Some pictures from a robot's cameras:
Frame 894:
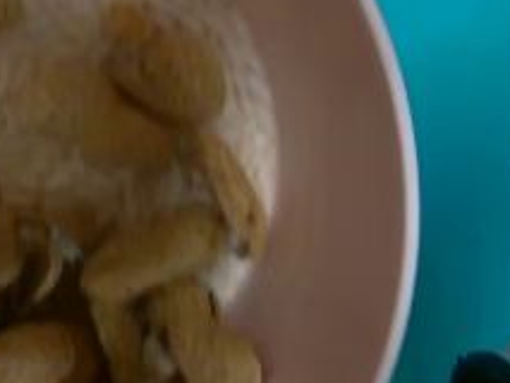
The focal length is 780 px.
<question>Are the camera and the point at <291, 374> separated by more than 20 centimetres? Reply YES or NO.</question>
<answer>NO</answer>
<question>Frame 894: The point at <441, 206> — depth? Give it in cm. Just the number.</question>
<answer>14.0</answer>
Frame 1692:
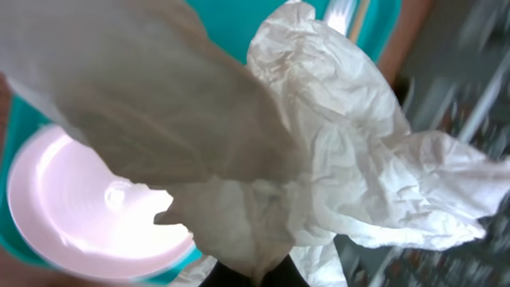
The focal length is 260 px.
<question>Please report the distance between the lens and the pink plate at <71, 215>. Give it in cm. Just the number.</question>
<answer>26.9</answer>
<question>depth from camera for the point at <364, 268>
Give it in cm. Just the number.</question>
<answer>25.7</answer>
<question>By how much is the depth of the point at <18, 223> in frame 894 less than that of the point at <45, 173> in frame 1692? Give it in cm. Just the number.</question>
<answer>13.0</answer>
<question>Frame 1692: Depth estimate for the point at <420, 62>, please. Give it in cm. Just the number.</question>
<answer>26.8</answer>
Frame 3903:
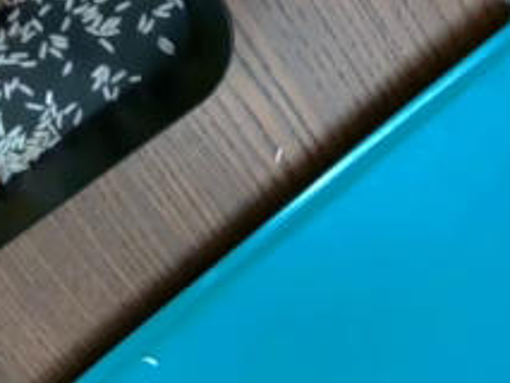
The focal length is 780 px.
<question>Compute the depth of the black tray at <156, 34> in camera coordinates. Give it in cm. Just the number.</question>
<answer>27.5</answer>
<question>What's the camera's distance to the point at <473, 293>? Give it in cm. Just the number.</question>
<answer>33.4</answer>
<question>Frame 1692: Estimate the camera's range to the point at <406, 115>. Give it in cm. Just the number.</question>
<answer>26.3</answer>
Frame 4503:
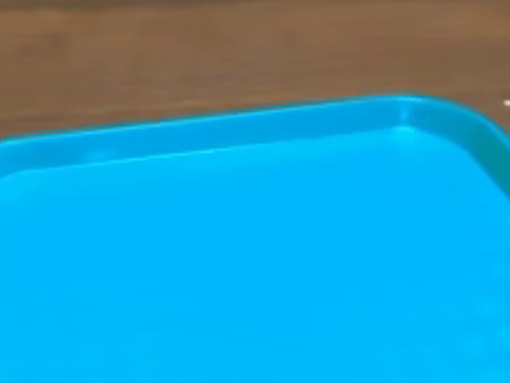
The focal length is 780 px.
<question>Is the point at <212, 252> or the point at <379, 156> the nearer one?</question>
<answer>point at <212, 252></answer>
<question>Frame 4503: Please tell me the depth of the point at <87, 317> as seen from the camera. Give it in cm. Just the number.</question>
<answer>32.9</answer>
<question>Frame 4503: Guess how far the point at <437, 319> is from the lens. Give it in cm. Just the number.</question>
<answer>33.6</answer>
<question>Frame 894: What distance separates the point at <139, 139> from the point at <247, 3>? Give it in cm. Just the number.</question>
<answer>2.5</answer>
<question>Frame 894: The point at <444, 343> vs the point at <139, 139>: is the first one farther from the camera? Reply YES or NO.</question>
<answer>YES</answer>
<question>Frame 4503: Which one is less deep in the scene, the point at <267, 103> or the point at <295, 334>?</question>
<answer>point at <295, 334></answer>
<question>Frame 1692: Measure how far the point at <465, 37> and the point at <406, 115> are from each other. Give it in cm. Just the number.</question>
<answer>8.1</answer>
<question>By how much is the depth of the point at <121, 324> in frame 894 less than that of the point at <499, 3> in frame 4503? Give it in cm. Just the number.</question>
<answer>49.3</answer>
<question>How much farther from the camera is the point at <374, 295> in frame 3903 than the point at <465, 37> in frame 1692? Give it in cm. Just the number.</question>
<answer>9.7</answer>
